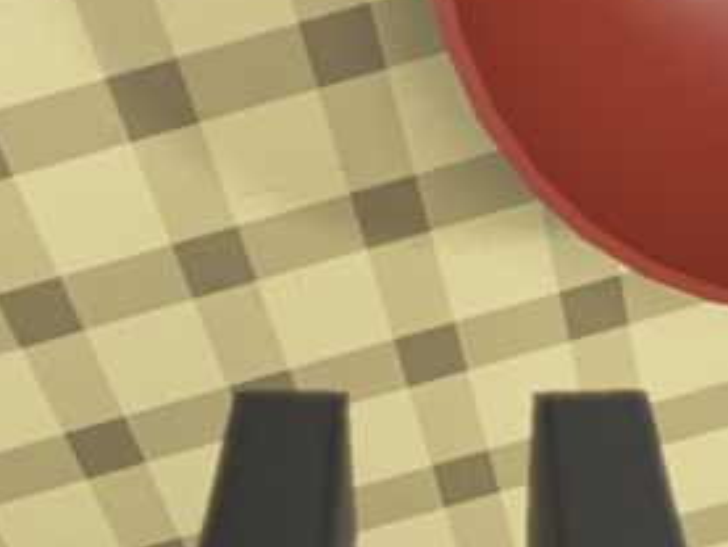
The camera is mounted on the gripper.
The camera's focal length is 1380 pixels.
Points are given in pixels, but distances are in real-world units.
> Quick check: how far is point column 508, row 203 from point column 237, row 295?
~0.061 meters
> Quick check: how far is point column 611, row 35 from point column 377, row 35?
~0.045 meters
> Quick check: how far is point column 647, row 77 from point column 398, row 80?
~0.049 meters
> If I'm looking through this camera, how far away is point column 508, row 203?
~0.293 meters
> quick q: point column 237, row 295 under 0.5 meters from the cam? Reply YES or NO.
YES
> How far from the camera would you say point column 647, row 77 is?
~0.257 meters
